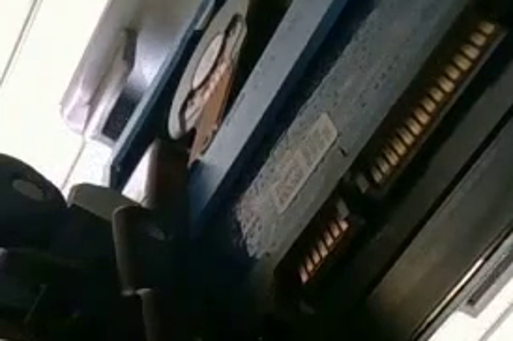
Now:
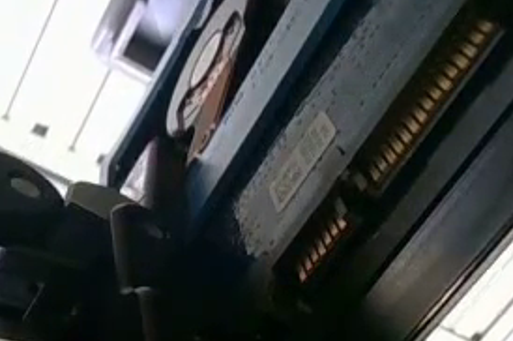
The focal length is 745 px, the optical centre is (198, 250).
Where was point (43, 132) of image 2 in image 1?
hidden
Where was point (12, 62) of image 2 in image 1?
out of view
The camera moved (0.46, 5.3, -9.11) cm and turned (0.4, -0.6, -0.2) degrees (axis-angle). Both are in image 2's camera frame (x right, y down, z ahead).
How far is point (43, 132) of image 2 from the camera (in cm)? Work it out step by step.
In image 1: hidden, so can't triangulate
Estimated depth ≈ 41.6 cm
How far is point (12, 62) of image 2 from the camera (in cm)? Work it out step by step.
In image 1: out of view, so can't triangulate
Estimated depth ≈ 39.4 cm
